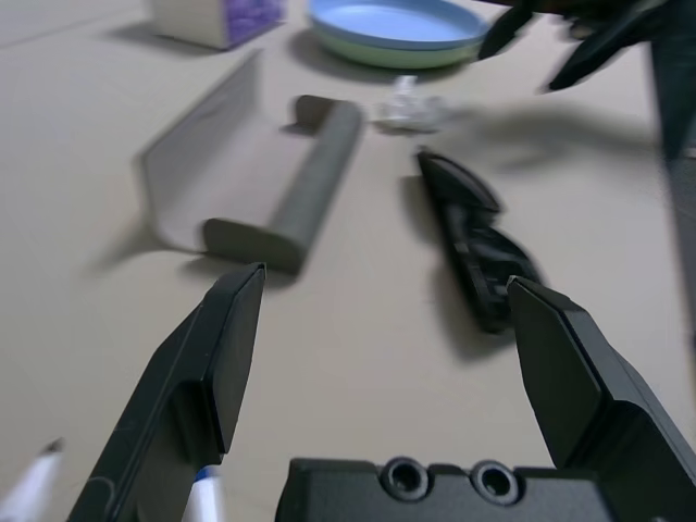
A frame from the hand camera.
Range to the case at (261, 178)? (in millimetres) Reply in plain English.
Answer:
290mm from the camera.
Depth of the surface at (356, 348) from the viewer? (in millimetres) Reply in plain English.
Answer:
Approximately 195mm.
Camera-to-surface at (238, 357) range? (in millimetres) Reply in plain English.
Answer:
Depth: 99mm.
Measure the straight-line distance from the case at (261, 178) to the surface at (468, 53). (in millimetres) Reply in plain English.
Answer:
That's roughly 301mm.
